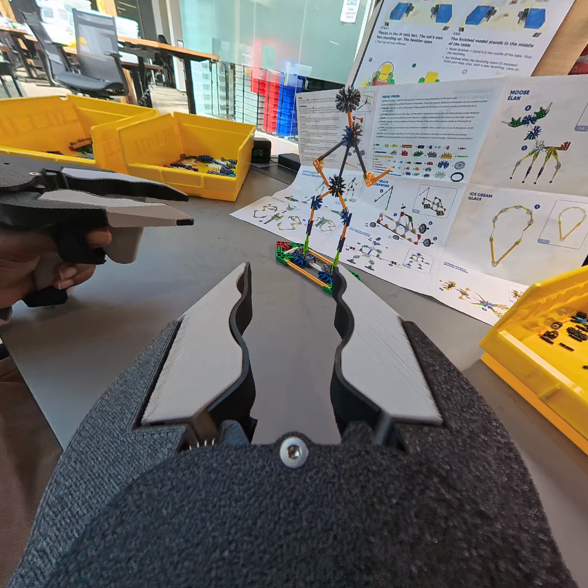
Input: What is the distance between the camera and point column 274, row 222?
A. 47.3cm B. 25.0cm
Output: A
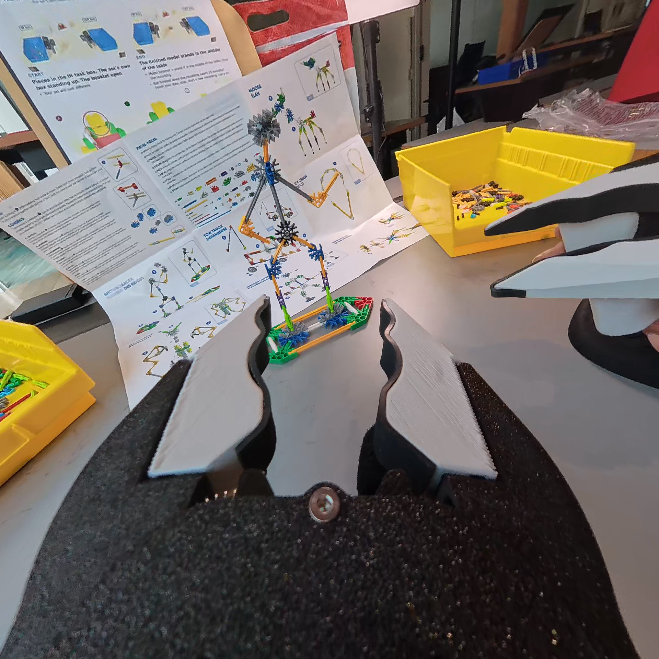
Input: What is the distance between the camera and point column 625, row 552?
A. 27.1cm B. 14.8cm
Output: B
